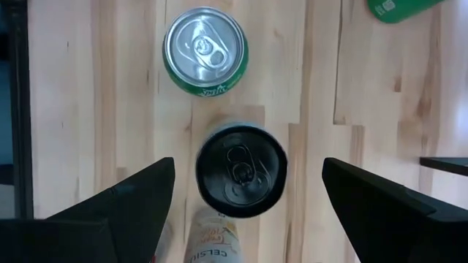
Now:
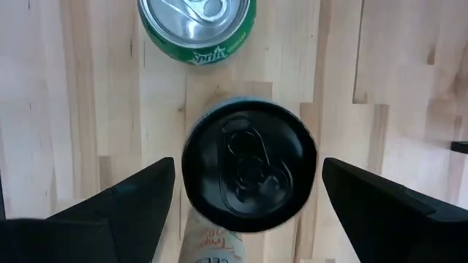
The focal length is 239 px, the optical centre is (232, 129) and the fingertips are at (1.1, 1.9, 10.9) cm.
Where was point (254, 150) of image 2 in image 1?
[244, 160]
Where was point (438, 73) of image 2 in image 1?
[404, 99]
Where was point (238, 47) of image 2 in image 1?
[235, 84]
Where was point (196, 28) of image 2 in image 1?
[204, 72]
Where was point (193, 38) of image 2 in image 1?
[202, 79]
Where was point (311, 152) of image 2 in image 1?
[283, 162]
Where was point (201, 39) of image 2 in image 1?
[208, 79]
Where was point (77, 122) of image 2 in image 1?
[101, 139]
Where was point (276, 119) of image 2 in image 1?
[261, 139]
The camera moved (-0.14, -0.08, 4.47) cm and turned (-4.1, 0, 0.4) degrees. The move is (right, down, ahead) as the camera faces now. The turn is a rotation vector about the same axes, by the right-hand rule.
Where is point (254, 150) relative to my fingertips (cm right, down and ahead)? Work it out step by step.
Same point in image 1: (244, 160)
Lens distortion: small
Without the rotation = (244, 160) rotated by (4.1, 0, -0.4) degrees = (244, 143)
Parallax in x = 244 − 254 = -10 px
Pixels from centre = 244 − 232 = 12 px
Depth = (focal length × move right − pixels from centre × move ahead) ÷ parallax = (239 × (-0.14) − 12 × 4.47) ÷ (-10) = (-33.46 − 53.64) ÷ (-10) = -87.1 ÷ (-10) = 8.7 cm
Right of the camera = (x − centre x) × depth ÷ focal length = (254 − 232) × 8.7 ÷ 239 = 0.8 cm
Down from the camera = (y − centre y) × depth ÷ focal length = (150 − 129) × 8.7 ÷ 239 = 0.8 cm
Offset = (right, down, depth) − fingertips = (0.8, 0.8, 8.7) − (1.1, 1.9, 10.9) = (-0.3, -1.1, -2.2) cm
Between the fingers? maybe
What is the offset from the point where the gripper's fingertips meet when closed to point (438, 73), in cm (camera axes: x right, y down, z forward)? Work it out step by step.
Same point in image 1: (404, 99)
Lens distortion: small
Without the rotation = (404, 99) rotated by (4.1, 0, -0.4) degrees = (406, 80)
Parallax in x = 406 − 438 = -32 px
Pixels from centre = 406 − 232 = 174 px
Depth = (focal length × move right − pixels from centre × move ahead) ÷ parallax = (239 × (-0.14) − 174 × 4.47) ÷ (-32) = (-33.46 − 777.78) ÷ (-32) = -811.24 ÷ (-32) = 25.4 cm
Right of the camera ≈ 22.3 cm
Down from the camera ≈ -6.0 cm
Offset = (right, down, depth) − fingertips = (22.3, -6.0, 25.4) − (1.1, 1.9, 10.9) = (21.2, -7.9, 14.5) cm
Between the fingers? no
